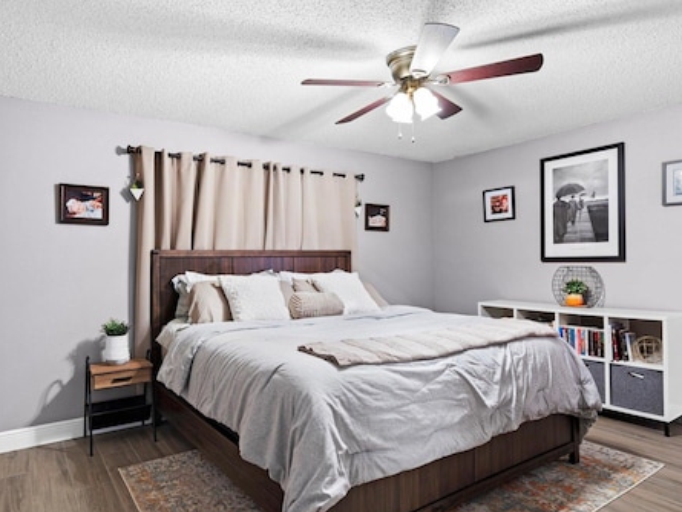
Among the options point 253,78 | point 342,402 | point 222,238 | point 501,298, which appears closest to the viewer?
point 342,402

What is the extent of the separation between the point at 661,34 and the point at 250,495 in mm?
3151

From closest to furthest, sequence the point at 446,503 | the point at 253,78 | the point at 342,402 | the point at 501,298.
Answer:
the point at 342,402 → the point at 446,503 → the point at 253,78 → the point at 501,298

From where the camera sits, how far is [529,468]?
260cm

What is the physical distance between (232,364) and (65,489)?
1236 millimetres

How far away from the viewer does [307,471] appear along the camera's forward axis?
161 cm

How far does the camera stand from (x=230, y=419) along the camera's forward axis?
2.07 metres

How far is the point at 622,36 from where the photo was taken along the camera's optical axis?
2.58 m

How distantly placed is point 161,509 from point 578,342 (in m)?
3.38

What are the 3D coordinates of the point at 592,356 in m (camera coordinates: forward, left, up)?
(3.82, -1.99, -0.81)

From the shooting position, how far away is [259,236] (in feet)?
13.0

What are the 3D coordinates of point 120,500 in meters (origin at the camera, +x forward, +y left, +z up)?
(2.20, 1.16, -1.29)

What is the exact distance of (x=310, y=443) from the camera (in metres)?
1.63

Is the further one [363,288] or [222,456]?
[363,288]

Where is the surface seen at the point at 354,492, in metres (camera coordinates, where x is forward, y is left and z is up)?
(1.79, -0.05, -0.95)

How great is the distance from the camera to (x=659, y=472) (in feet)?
9.20

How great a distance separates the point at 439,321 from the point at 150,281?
2168 millimetres

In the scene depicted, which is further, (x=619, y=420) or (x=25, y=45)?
(x=619, y=420)

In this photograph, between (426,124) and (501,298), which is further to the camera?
(501,298)

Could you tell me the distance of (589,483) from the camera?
2614mm

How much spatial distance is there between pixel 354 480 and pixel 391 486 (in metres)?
0.28

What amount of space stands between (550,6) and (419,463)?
85.2 inches

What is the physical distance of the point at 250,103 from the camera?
325 centimetres
